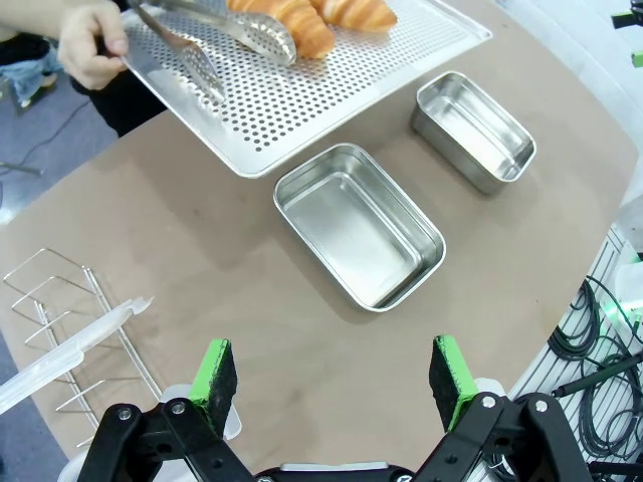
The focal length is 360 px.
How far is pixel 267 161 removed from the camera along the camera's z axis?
0.807 feet

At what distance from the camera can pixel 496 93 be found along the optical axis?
57.1 centimetres

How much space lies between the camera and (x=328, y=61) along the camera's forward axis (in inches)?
12.01

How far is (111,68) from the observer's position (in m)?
0.265

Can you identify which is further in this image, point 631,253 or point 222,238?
point 631,253

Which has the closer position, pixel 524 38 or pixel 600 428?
pixel 600 428

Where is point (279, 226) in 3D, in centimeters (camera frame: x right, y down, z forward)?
(-5.0, -1.9, 43.1)

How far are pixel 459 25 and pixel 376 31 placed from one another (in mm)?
132

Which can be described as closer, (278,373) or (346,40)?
(346,40)

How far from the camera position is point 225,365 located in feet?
0.402

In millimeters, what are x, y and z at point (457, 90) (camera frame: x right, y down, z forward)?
(217, -243, 521)

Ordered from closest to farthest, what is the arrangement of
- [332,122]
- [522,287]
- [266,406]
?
1. [332,122]
2. [266,406]
3. [522,287]

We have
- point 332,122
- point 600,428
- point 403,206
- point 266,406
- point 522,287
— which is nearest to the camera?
point 332,122

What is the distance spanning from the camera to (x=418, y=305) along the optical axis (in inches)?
16.49

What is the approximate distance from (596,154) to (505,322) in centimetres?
44.5

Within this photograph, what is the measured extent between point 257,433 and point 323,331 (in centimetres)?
13.4

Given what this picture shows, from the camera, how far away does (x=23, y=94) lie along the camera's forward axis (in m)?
1.337

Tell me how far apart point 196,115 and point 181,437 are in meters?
0.237

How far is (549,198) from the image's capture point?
506mm

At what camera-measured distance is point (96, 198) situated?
1.353 feet

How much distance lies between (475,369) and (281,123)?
1.168 feet

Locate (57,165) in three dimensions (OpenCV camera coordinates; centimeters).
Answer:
(-120.0, -35.2, 132.0)

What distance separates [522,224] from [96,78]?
56.1 cm
